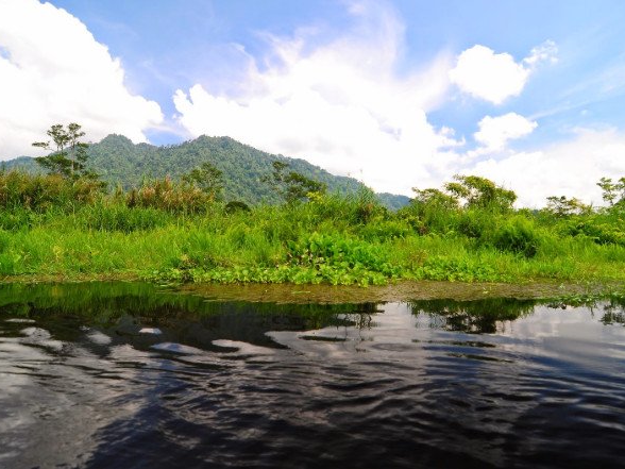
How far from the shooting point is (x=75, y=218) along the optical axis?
486 inches

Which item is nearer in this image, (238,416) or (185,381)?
(238,416)

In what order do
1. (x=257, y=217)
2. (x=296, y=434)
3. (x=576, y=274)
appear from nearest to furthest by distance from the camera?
(x=296, y=434) < (x=576, y=274) < (x=257, y=217)

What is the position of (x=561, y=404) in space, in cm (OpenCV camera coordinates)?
(163, 111, 284)

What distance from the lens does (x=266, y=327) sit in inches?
189

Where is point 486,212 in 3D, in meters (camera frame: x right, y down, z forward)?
(5.19, -0.67, 12.93)

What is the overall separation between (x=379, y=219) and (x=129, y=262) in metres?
6.67

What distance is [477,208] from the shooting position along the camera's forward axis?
1328 centimetres

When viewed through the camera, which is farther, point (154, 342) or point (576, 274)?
point (576, 274)

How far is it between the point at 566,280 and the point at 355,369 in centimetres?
682

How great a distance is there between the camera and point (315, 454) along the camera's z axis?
7.16ft

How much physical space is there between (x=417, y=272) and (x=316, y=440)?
6296 mm

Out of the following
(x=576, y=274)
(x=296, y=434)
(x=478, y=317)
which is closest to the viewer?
(x=296, y=434)

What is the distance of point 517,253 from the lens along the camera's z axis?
1044cm

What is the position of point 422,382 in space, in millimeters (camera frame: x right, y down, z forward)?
(808, 1085, 3173)

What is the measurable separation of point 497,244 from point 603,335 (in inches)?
263

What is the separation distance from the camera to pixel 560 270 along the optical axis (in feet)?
29.0

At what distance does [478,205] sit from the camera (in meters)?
14.4

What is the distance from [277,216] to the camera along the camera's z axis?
11545 mm

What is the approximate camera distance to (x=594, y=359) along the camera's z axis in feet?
12.4

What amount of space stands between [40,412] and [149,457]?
966 mm

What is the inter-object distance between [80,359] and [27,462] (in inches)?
62.7

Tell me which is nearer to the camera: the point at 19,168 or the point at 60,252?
the point at 60,252
